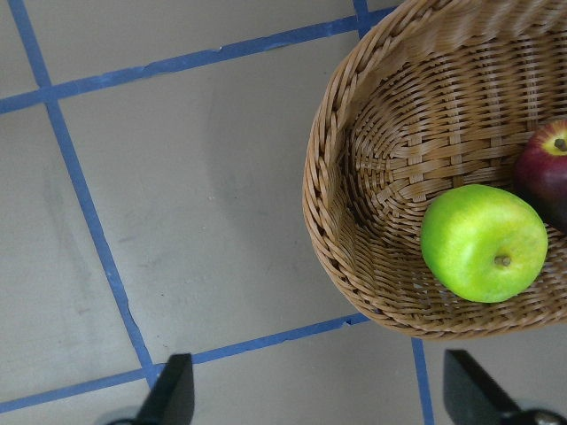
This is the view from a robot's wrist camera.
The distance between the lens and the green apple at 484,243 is 273 millimetres.
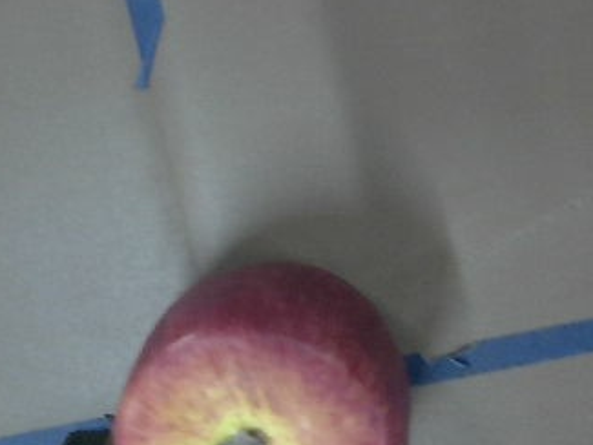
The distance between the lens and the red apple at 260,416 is 199 millimetres.
